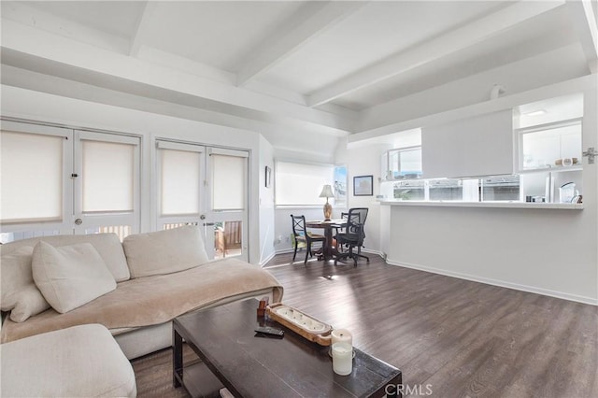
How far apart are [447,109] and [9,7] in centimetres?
603

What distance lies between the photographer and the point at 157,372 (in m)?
1.91

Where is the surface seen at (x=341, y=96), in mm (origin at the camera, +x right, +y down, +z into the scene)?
(831, -1999, 5355)

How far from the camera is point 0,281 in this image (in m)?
1.74

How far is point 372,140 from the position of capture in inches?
230

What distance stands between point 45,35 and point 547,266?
6.58 meters

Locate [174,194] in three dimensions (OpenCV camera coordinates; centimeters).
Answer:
(-182, -6, 401)

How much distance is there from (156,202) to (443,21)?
426 centimetres

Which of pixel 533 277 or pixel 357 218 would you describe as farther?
pixel 357 218

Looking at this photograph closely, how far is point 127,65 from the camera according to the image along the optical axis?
3559 millimetres

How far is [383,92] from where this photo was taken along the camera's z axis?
531 cm

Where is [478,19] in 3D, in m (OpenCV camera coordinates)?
(2.05, -2.05, 3.12)

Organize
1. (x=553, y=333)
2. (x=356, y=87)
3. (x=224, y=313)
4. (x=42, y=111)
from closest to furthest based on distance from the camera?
1. (x=224, y=313)
2. (x=553, y=333)
3. (x=42, y=111)
4. (x=356, y=87)

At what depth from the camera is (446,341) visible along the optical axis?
2307 millimetres

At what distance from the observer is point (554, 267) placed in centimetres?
344

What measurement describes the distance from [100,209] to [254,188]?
219 centimetres

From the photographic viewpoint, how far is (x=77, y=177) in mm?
3254

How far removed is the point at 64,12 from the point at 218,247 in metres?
3.40

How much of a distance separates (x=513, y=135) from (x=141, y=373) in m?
5.05

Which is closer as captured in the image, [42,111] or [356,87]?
[42,111]

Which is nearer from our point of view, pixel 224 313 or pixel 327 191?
pixel 224 313

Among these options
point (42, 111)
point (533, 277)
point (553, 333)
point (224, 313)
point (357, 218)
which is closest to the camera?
point (224, 313)

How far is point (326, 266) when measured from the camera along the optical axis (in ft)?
16.2
